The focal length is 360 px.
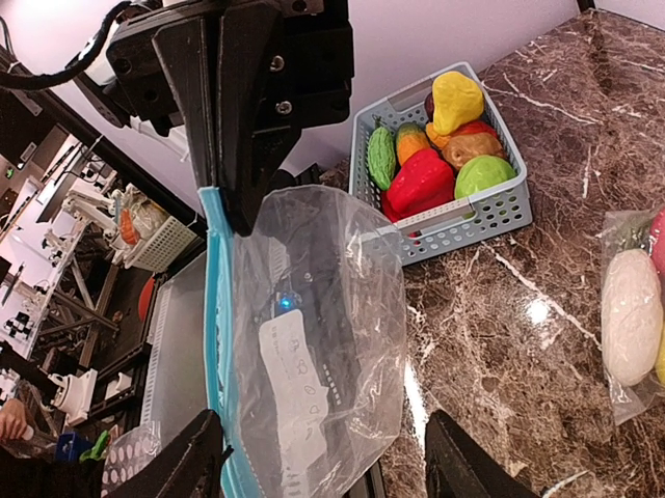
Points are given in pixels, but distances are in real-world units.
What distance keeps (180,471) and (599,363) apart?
323mm

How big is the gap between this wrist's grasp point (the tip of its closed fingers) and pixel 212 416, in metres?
0.032

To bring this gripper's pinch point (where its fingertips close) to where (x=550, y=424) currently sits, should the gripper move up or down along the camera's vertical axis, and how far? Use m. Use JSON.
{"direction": "down", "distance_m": 0.096}

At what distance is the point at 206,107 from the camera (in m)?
0.096

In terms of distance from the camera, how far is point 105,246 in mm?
3577

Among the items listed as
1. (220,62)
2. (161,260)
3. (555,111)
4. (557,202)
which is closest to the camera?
(220,62)

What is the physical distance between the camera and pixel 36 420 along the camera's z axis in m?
2.082

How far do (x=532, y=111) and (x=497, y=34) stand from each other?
0.228 meters

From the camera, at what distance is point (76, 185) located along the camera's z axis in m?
1.021

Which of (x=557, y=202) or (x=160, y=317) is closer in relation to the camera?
(x=557, y=202)

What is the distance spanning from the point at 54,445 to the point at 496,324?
130.21 inches

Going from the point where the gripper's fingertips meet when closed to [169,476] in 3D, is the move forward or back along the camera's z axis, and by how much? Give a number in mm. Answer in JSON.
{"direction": "back", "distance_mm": 34}

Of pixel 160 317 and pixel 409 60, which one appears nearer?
pixel 409 60

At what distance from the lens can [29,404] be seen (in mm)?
2121

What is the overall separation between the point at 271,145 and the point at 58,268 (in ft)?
12.610

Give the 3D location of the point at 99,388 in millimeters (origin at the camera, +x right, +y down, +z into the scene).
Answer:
(-599, 373, 775)

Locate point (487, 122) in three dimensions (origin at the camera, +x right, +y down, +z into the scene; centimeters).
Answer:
(22.6, -17.3, 43.1)

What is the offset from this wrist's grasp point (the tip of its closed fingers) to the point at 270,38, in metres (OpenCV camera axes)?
(-0.017, -0.120, 0.006)

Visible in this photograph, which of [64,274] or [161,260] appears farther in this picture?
[64,274]

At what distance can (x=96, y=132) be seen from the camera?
597mm

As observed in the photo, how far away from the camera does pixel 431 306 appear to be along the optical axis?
380mm

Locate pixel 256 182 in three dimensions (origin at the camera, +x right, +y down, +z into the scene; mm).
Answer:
(-21, -21, 109)

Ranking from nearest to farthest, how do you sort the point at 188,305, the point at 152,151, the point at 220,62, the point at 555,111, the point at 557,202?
the point at 220,62 < the point at 557,202 < the point at 555,111 < the point at 152,151 < the point at 188,305

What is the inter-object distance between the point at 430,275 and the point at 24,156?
3.041 feet

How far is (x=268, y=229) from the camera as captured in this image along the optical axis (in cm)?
14.3

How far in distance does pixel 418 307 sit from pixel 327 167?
43.0 cm

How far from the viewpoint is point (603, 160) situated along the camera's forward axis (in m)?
0.324
